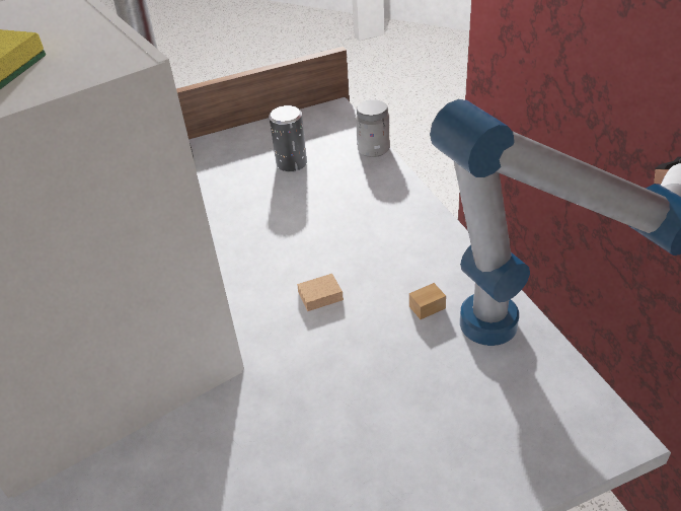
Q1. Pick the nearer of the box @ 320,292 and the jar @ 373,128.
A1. It's the box.

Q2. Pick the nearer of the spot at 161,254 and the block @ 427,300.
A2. It's the spot at 161,254.

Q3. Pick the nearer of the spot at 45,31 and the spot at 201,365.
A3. It's the spot at 45,31.

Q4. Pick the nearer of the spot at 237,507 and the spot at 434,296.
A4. It's the spot at 237,507.

